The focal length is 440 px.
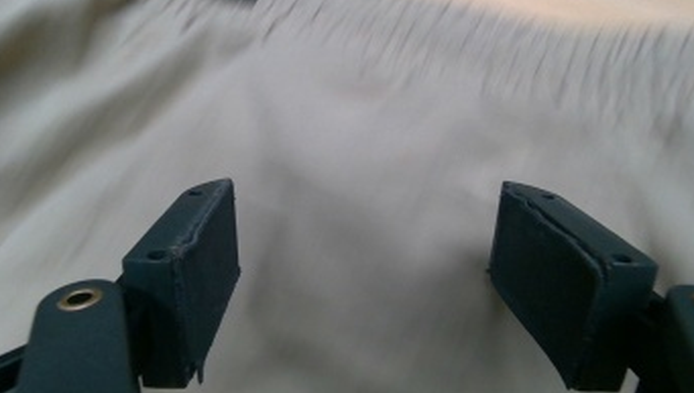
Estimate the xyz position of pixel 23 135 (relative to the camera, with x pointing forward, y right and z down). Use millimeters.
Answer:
(168, -128, -24)

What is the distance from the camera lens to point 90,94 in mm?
178

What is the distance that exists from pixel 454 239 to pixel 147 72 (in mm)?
143

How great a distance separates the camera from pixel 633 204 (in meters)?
0.15

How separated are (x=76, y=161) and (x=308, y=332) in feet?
0.39

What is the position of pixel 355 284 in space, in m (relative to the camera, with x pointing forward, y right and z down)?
(0.122, 0.002, 0.024)

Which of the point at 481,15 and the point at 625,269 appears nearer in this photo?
the point at 625,269

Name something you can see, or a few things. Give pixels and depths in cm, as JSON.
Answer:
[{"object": "cloth", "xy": [357, 106], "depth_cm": 17.7}, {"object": "gathered waistband", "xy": [511, 45], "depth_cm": 19.3}]

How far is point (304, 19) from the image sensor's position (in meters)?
0.20

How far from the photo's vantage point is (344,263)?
0.13 m

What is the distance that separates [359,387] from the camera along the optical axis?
0.328 ft

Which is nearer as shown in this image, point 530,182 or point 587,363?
point 587,363

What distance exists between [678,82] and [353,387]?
0.18 m

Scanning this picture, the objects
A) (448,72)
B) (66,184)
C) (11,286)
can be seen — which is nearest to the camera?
(11,286)

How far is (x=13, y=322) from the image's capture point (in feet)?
0.39

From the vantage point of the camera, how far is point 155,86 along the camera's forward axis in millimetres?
182

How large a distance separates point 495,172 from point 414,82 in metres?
0.05

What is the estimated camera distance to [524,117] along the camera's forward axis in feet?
0.57
